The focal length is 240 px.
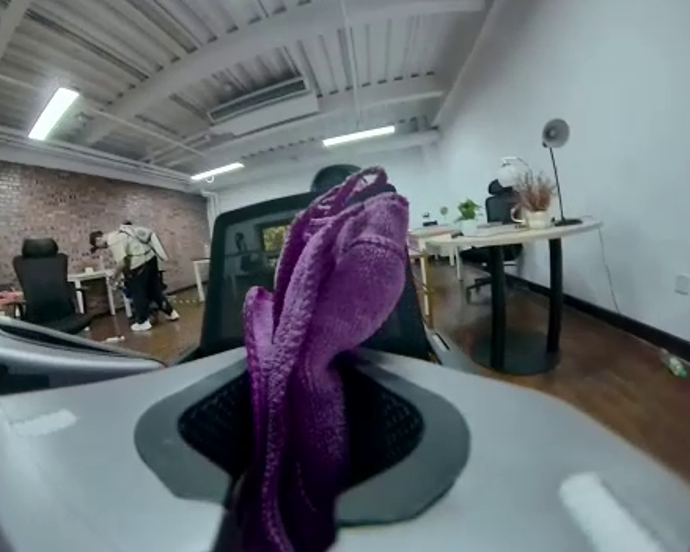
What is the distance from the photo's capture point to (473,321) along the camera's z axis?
192.9cm

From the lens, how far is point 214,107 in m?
2.551

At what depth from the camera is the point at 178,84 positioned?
5.114 feet

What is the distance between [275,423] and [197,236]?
6.149 m

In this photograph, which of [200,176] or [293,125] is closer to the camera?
[293,125]

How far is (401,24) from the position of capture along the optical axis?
67.00 inches

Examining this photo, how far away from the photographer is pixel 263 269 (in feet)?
1.704

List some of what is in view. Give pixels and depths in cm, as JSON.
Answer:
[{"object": "cloth", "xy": [318, 338], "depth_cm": 8.0}]

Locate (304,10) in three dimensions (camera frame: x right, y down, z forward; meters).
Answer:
(-0.255, -2.308, 1.281)

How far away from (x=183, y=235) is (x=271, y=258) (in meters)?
5.345

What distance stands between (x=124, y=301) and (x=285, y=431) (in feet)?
13.477

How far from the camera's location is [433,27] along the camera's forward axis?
1769mm

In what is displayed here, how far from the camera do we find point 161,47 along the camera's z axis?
1.218 metres

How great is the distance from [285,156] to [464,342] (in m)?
4.484

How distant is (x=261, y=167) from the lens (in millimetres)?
4450

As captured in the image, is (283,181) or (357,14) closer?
(357,14)

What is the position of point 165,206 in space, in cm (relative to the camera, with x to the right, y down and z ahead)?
(-379.6, -136.7, 401.8)

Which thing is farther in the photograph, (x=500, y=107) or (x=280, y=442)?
(x=500, y=107)
